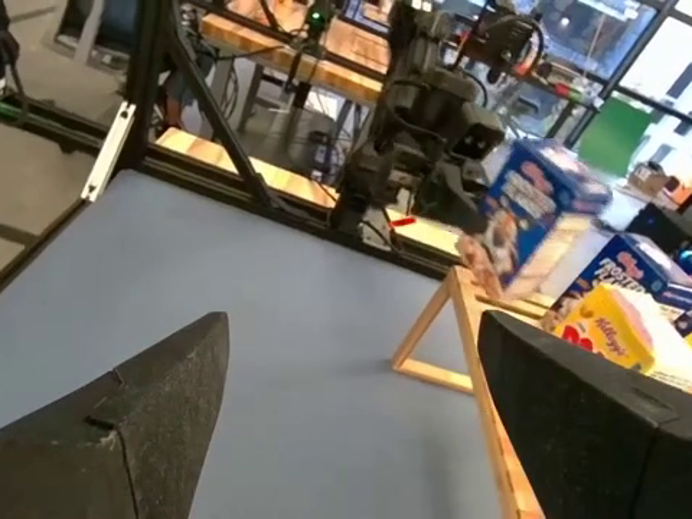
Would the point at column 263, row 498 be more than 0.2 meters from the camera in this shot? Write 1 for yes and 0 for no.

1

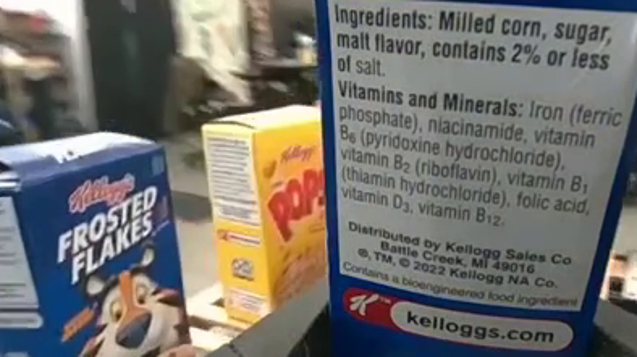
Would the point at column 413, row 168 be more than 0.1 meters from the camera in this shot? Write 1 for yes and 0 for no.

0

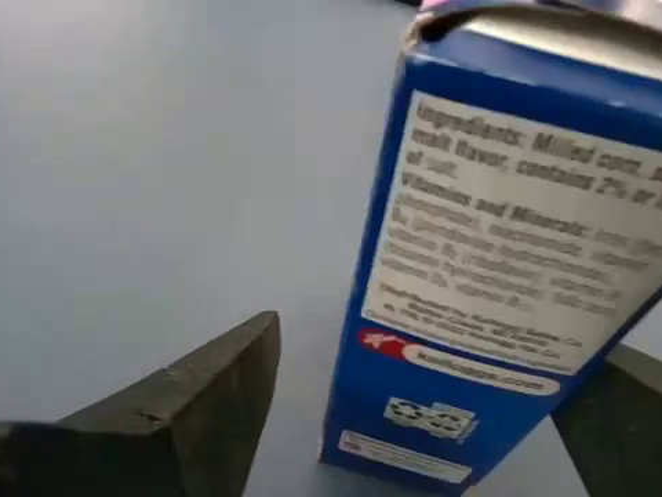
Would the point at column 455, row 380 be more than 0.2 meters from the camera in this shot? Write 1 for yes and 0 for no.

0

